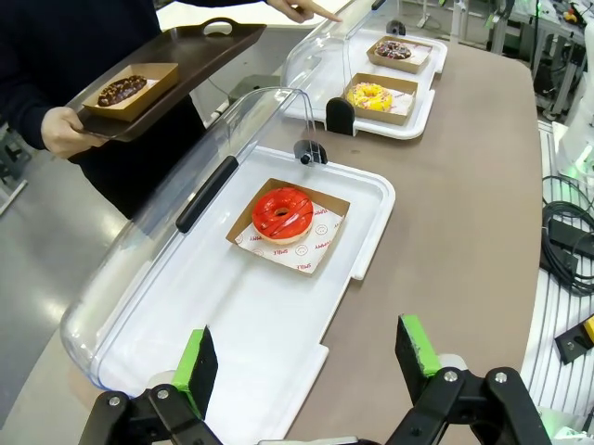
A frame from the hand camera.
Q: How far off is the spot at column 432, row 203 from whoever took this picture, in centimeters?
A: Somewhere near 50.9 centimeters.
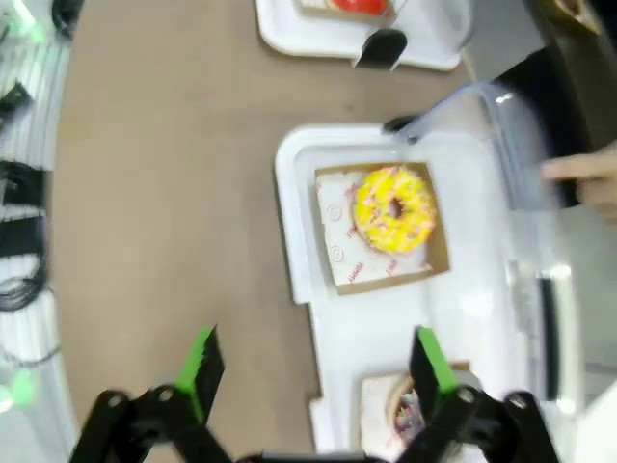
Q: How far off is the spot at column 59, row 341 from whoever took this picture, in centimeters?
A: Somewhere near 28.5 centimeters.
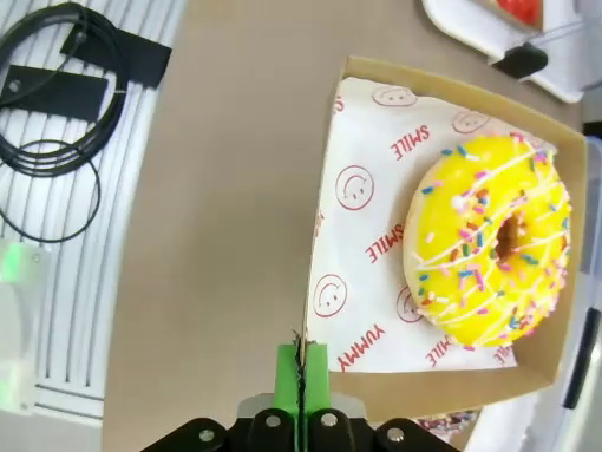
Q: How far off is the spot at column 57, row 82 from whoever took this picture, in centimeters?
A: Somewhere near 47.3 centimeters.
